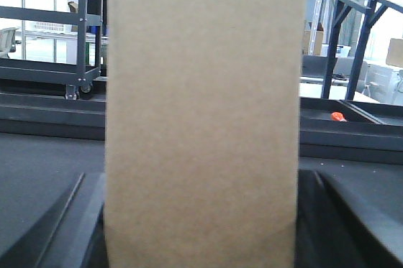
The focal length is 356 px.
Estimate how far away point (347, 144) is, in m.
1.052
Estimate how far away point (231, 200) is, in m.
0.093
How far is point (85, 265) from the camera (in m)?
0.075
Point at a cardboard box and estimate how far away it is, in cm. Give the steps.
Position in the image: (202, 96)
Endpoints: (106, 108), (298, 109)
Size in the image = √((298 − 106)² + (109 − 108)²) = 192 px
Physical size ≈ 5.1 cm
Distance = focal length × physical size ÷ size in the image = 356 × 5.1 ÷ 192 = 9.5 cm
